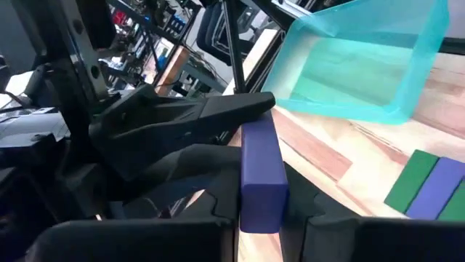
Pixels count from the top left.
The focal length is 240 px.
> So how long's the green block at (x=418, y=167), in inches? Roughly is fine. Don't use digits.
Three inches
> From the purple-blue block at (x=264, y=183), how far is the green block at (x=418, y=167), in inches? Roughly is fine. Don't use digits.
Eleven inches
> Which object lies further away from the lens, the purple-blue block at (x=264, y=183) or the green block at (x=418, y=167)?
The green block
